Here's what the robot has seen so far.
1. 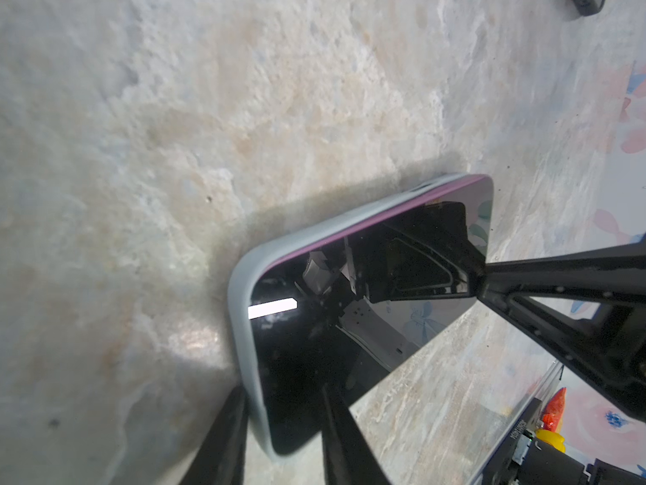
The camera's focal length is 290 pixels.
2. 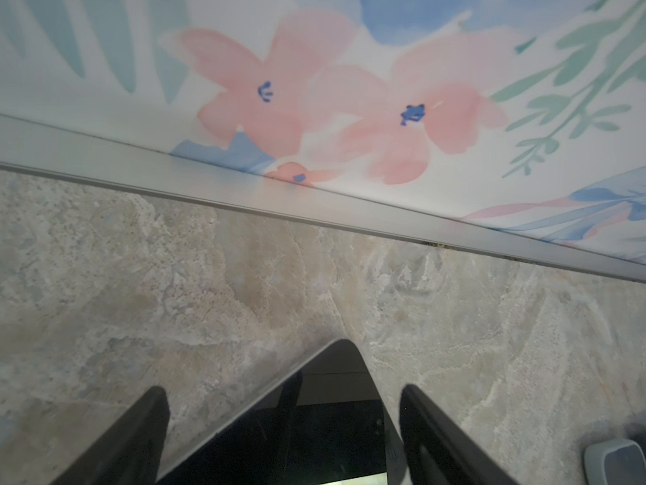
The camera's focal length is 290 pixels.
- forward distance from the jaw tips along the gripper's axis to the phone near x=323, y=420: 0.7 in
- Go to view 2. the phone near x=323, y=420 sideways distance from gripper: right by 0.7 in
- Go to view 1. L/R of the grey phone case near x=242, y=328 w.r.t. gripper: left
